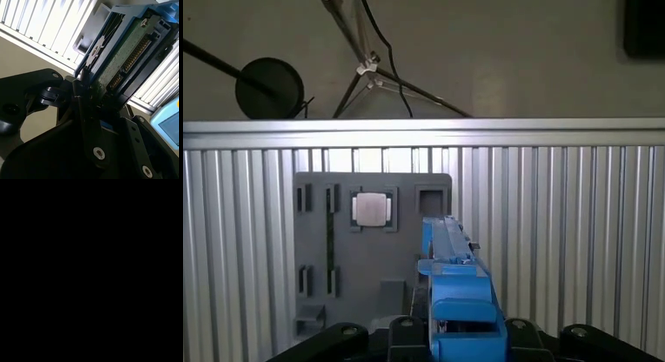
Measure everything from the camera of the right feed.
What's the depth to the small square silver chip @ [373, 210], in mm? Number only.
437

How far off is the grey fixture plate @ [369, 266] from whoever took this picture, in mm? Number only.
445

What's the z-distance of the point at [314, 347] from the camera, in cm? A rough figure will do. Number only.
10

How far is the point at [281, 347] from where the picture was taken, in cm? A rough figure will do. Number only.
45

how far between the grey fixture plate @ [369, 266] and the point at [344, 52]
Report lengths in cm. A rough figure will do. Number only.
101

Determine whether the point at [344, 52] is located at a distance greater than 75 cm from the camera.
Yes.

